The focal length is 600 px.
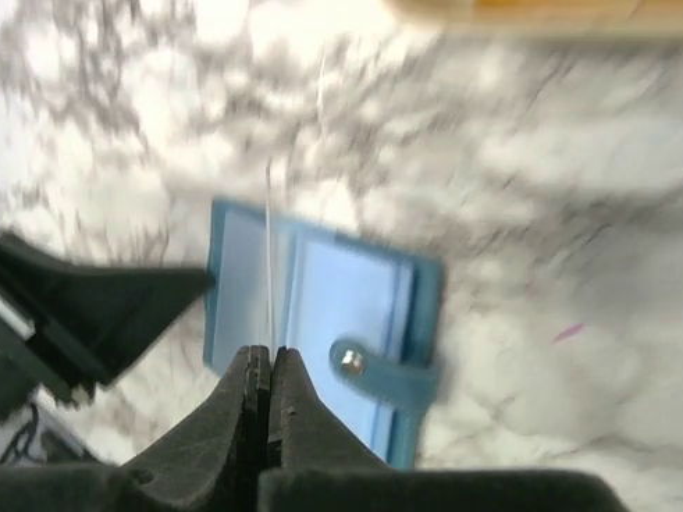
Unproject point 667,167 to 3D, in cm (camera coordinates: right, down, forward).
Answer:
(9.6, -2.6, 18.7)

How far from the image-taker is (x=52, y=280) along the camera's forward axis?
1.003 feet

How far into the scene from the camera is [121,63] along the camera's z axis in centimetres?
40.5

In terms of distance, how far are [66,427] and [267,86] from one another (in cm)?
44.4

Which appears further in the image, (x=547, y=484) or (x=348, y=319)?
(x=348, y=319)

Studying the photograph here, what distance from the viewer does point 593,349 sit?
208mm

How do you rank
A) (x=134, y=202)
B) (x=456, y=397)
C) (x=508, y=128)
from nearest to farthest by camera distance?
(x=508, y=128), (x=456, y=397), (x=134, y=202)

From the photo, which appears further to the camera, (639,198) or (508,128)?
(508,128)

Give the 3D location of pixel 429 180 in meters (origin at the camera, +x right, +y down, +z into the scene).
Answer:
(0.034, -0.030, 0.245)

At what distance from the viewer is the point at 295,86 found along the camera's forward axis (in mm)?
291

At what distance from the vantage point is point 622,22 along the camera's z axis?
0.589ft

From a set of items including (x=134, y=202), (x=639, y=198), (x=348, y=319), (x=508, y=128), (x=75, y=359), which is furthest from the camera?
(x=134, y=202)

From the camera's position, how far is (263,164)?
31.4cm

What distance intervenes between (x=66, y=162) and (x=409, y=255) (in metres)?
0.359

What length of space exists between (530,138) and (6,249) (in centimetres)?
25.2

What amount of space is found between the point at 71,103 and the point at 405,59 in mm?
328

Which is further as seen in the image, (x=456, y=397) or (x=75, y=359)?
(x=75, y=359)

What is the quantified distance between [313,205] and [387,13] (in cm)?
9.1

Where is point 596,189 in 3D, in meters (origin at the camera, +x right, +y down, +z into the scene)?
(0.082, -0.021, 0.202)

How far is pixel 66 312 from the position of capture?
12.25 inches

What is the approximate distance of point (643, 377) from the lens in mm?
197

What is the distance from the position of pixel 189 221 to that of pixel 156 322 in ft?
0.227

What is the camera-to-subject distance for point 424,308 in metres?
0.247
